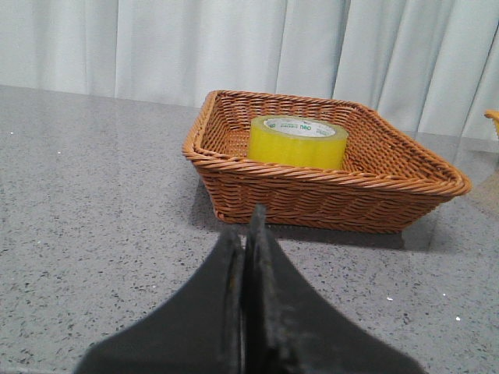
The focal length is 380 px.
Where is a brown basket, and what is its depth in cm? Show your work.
Position in the image: (327, 199)
Opposite edges: (183, 153), (461, 172)
Apparent size = sqrt((461 - 183)^2 + (172 - 153)^2) = 279 px
Actual size ≈ 23.9 cm
Distance from the camera = focal length * actual size / apparent size = 380 * 23.9 / 279 = 32.6 cm
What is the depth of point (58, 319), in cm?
21.6
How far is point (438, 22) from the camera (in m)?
0.74
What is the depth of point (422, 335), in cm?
23.7
